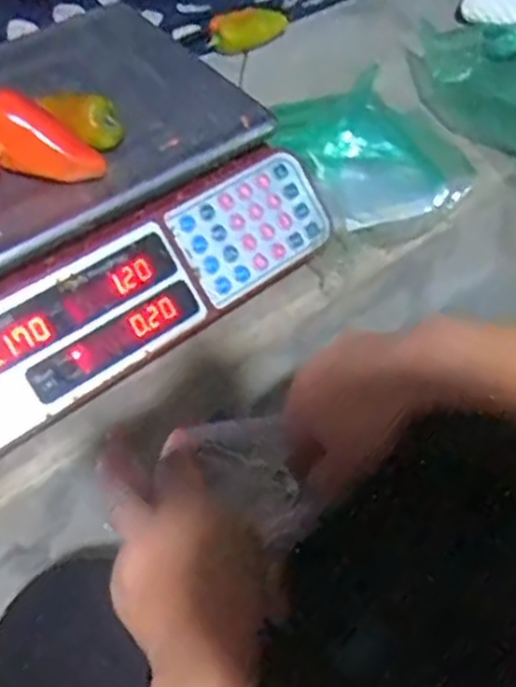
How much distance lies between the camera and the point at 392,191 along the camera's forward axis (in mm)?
708

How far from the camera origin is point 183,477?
40.5cm

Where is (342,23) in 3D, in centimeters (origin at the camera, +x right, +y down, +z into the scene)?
(10.2, -38.5, 89.2)

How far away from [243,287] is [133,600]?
27.8 cm

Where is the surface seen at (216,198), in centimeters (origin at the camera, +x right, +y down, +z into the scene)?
(-3.2, -11.3, 57.7)

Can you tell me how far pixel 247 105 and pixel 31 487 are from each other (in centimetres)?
34.4

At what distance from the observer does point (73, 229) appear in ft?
1.768

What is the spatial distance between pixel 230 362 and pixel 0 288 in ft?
0.618

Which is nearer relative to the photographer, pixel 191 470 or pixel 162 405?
pixel 191 470

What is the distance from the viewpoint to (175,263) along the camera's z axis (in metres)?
0.559

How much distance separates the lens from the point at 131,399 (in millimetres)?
568

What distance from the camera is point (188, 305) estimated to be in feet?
1.842

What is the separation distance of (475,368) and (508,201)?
396mm

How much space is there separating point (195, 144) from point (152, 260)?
0.327 feet

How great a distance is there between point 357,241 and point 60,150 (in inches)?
10.41

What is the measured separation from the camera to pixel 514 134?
0.728 m

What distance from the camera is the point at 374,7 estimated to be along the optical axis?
927mm

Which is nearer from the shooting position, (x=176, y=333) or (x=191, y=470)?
(x=191, y=470)

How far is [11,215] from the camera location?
54.5 centimetres

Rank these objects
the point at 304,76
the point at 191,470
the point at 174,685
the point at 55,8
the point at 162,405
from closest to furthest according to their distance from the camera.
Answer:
the point at 174,685 < the point at 191,470 < the point at 162,405 < the point at 55,8 < the point at 304,76

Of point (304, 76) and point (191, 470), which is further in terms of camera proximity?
point (304, 76)

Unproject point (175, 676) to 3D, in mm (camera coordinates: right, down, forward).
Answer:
(-38, 154, 343)

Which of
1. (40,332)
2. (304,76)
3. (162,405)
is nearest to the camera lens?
(40,332)
